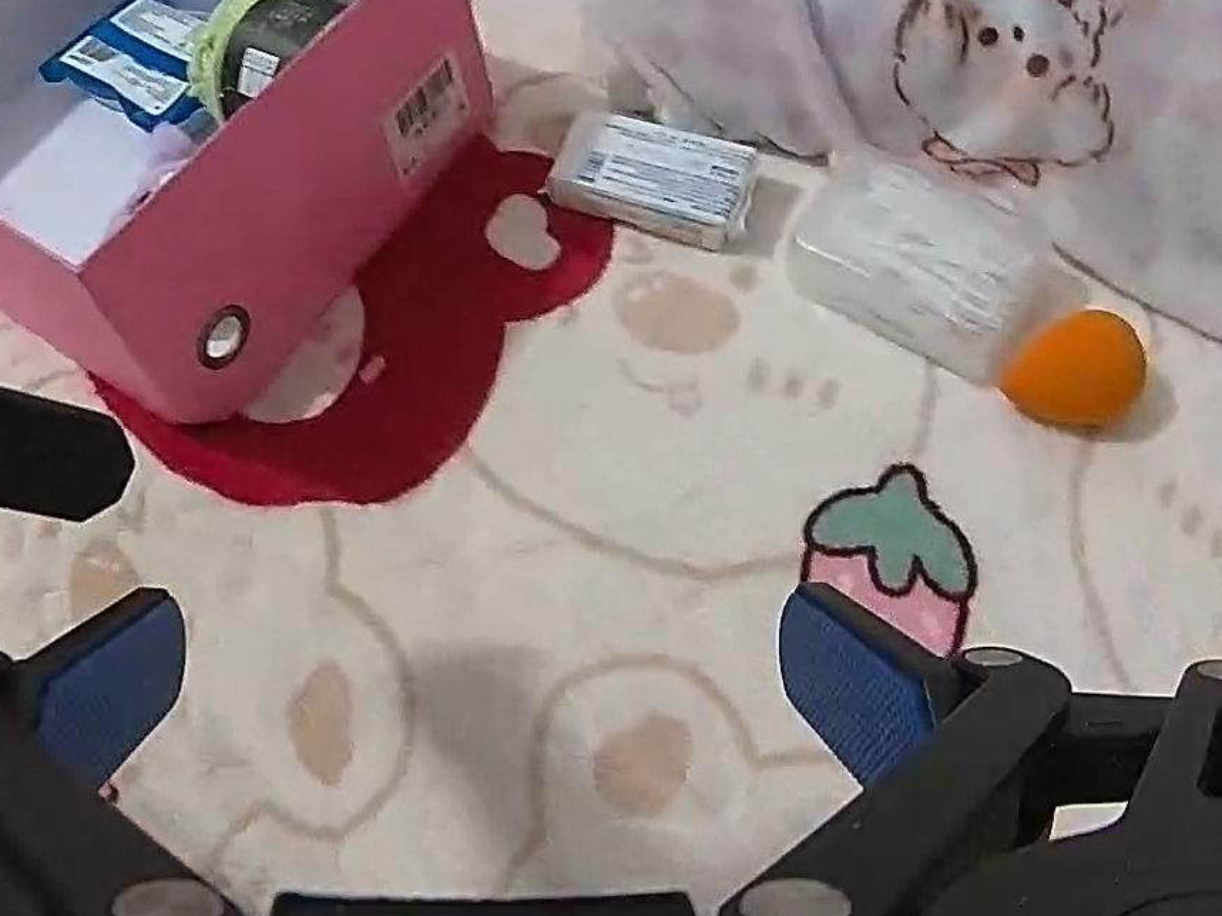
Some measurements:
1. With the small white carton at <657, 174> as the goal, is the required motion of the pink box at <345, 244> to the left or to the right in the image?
Right
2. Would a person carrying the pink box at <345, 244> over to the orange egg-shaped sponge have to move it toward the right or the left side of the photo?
Right
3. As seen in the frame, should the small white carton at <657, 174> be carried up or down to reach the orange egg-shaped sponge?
Down
